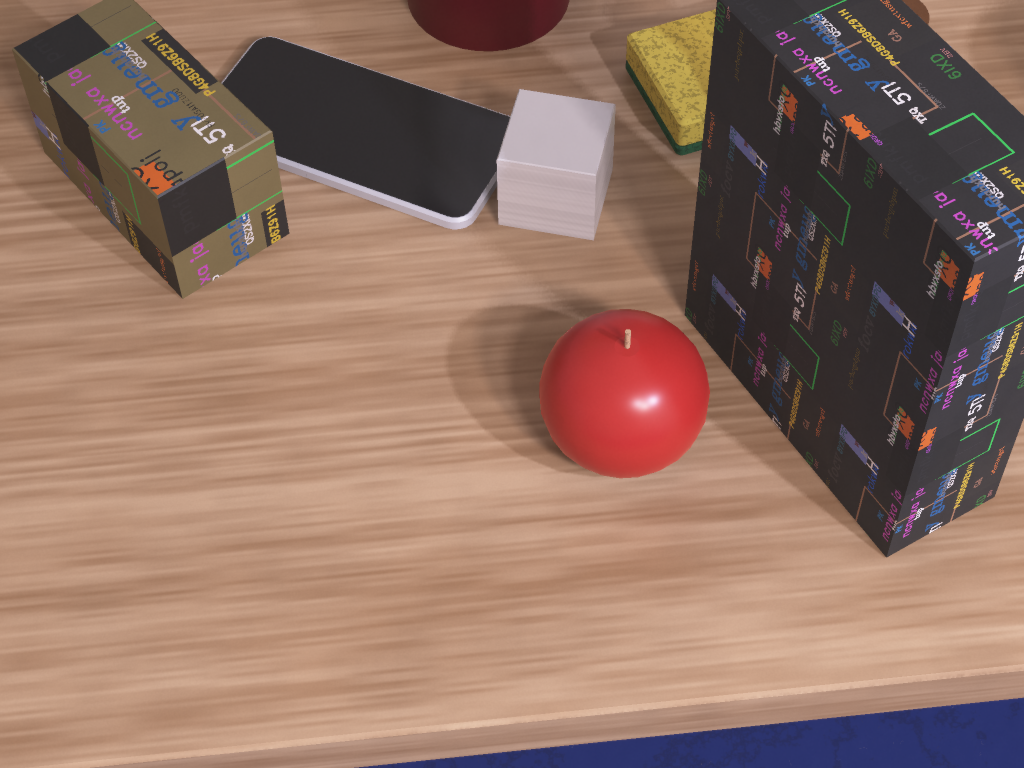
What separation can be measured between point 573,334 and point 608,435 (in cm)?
4.8

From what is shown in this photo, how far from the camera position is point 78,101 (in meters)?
0.857

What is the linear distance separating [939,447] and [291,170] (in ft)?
1.187

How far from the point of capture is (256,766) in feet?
2.491

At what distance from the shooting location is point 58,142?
2.967ft

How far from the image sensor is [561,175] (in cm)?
86.6

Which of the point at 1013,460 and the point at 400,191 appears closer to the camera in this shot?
the point at 1013,460

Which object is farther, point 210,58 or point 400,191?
point 210,58

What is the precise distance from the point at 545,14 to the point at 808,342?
0.288m

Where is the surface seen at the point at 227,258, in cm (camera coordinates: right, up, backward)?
(-13.5, 6.0, -88.3)

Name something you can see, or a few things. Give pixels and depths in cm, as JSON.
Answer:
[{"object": "box", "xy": [154, 142], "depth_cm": 84.1}]

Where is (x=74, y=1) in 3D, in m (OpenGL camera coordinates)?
(-0.236, 0.207, -1.002)

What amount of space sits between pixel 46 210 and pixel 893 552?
1.444 ft

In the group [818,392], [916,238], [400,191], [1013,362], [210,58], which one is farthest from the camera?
[210,58]

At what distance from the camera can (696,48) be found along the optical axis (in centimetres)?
94.1

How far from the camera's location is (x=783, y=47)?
693 millimetres

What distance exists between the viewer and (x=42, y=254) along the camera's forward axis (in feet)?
2.947

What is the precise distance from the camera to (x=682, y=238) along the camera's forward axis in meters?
0.899
